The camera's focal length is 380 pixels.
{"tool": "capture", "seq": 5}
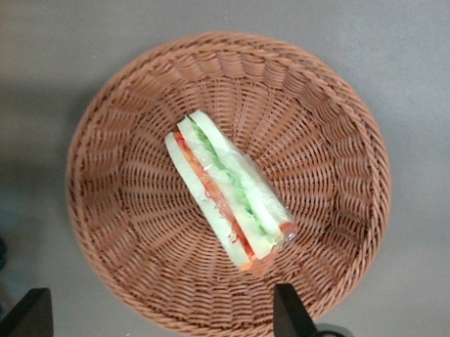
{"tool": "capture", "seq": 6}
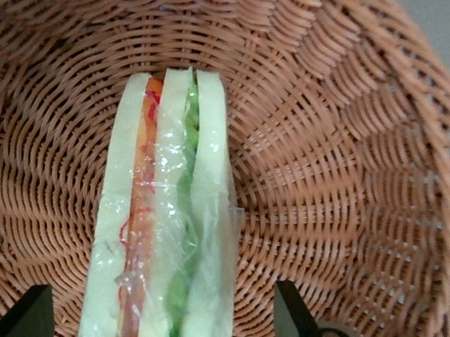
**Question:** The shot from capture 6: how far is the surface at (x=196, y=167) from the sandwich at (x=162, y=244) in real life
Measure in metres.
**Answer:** The sandwich at (x=162, y=244) and the surface at (x=196, y=167) are 0.034 metres apart.

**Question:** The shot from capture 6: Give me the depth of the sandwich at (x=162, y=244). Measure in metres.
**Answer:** The sandwich at (x=162, y=244) lies at roughly 0.134 metres from the camera.

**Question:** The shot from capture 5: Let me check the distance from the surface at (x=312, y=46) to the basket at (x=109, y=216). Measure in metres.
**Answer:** The surface at (x=312, y=46) and the basket at (x=109, y=216) sit about 0.259 metres from each other.

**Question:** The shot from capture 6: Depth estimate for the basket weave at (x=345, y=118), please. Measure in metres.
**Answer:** The basket weave at (x=345, y=118) lies at roughly 0.193 metres from the camera.

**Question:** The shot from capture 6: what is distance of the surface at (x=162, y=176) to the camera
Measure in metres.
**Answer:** From the lens, the surface at (x=162, y=176) is about 0.146 metres away.

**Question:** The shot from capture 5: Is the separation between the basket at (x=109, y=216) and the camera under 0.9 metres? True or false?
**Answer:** True

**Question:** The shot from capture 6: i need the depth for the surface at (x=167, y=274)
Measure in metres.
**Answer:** The z-distance from the camera to the surface at (x=167, y=274) is 0.129 metres.

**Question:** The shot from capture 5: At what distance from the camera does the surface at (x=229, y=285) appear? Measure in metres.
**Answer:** The surface at (x=229, y=285) sits 0.410 metres from the camera.

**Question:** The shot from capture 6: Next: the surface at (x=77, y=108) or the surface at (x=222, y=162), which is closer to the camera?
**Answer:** Of the surface at (x=222, y=162) and the surface at (x=77, y=108), the one nearer the lens is the surface at (x=222, y=162).

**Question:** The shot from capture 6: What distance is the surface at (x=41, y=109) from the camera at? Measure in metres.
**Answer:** The surface at (x=41, y=109) lies at roughly 0.208 metres from the camera.

